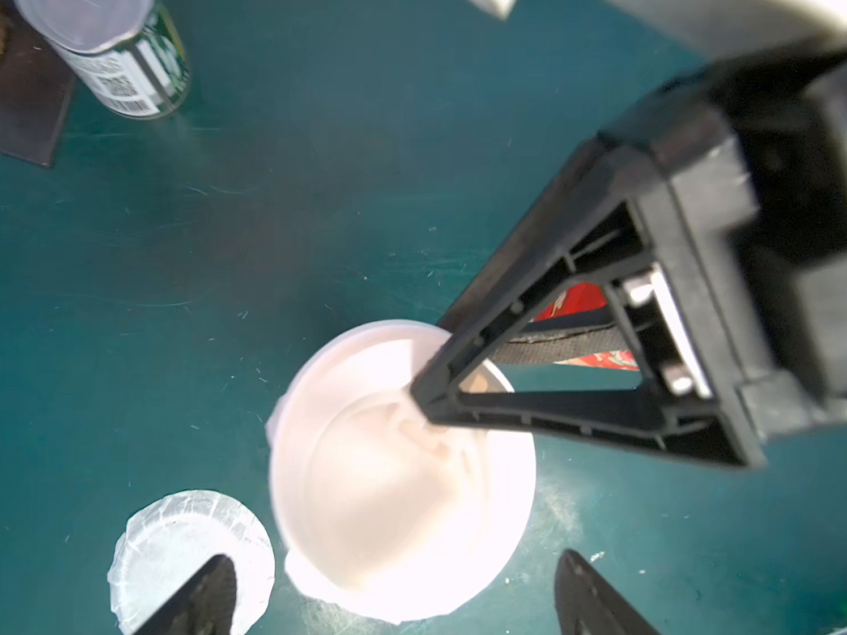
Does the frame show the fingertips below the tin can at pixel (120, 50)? yes
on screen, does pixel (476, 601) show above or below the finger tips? below
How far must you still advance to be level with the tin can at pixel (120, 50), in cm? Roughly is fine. 21 cm
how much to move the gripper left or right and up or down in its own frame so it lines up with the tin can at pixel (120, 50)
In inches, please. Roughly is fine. left 6 in, up 5 in
